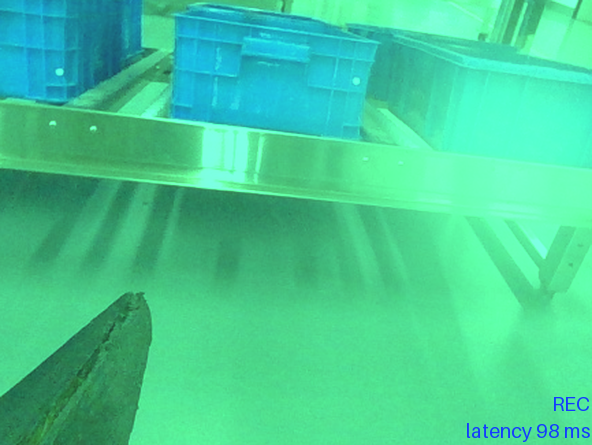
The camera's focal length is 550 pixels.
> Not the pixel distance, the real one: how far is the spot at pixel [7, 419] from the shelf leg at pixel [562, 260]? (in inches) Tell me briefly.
Looks like 47.9 inches.
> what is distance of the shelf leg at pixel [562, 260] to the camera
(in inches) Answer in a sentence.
The camera is 44.6 inches from the shelf leg at pixel [562, 260].
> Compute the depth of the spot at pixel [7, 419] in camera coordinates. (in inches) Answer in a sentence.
It's 2.9 inches away.
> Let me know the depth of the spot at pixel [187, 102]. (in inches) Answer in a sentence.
The spot at pixel [187, 102] sits about 34.5 inches away.
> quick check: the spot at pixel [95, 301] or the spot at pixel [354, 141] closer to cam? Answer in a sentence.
The spot at pixel [354, 141] sits closer.
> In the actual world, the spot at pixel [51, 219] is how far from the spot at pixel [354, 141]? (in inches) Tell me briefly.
Approximately 29.0 inches.
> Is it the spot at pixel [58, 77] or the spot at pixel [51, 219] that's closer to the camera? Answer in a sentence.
The spot at pixel [58, 77] sits closer.
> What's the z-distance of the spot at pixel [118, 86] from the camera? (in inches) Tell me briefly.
Approximately 39.1 inches.
